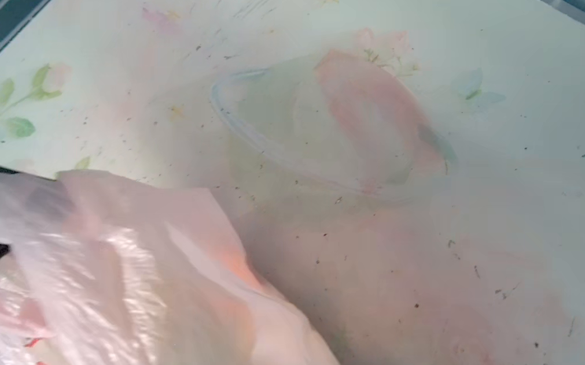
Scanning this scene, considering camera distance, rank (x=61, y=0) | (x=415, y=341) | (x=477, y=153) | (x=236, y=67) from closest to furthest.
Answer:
(x=415, y=341)
(x=477, y=153)
(x=236, y=67)
(x=61, y=0)

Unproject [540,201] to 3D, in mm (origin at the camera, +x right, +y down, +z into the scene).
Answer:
(218, 19, 389)

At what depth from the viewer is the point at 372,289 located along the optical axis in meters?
0.374

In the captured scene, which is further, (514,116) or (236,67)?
(236,67)

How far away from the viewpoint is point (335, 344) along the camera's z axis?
36.0 centimetres

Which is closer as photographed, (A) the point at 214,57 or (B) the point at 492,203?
(B) the point at 492,203

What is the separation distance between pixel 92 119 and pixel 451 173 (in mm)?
410

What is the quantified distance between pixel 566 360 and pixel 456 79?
0.257m

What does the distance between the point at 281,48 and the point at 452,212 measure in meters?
0.249

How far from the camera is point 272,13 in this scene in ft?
1.607

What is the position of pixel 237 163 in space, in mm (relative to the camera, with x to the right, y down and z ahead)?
(-62, -18, 429)

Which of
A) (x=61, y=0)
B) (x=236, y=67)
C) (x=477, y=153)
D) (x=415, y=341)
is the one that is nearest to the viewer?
(x=415, y=341)

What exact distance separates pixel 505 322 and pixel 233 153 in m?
0.295

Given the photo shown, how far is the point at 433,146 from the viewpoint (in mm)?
415

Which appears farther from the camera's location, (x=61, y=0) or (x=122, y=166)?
(x=61, y=0)

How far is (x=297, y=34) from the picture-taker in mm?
476

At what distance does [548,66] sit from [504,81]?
0.131 feet

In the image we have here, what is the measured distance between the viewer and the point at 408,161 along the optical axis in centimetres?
41.2

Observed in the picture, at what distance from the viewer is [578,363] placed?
34.2 centimetres

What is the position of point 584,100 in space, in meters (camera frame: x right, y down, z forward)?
(0.266, -0.069, 0.418)

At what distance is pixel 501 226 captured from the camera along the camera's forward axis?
38.4 cm

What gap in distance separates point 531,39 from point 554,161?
12.3 centimetres

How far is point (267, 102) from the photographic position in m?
0.451
